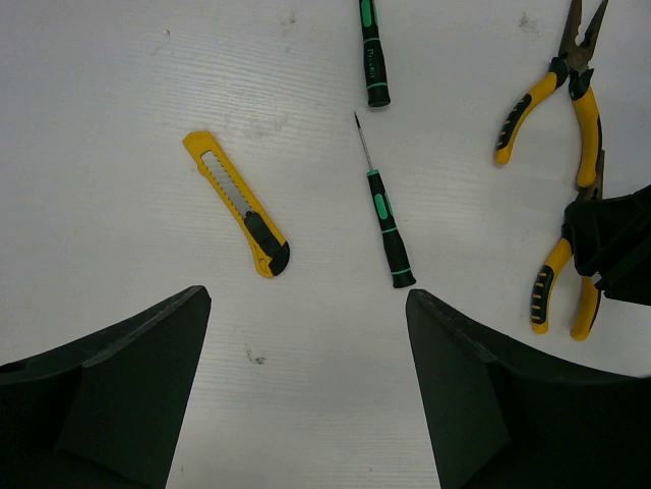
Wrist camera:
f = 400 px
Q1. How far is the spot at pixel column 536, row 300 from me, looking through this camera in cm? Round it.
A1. 34 cm

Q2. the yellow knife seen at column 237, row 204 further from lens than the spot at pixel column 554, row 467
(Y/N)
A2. Y

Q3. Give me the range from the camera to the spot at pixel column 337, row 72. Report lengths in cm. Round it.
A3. 31 cm

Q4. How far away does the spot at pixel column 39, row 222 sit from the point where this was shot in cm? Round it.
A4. 31 cm

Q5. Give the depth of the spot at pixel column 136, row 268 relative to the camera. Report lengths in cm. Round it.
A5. 32 cm

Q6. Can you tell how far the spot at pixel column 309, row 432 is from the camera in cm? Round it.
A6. 34 cm

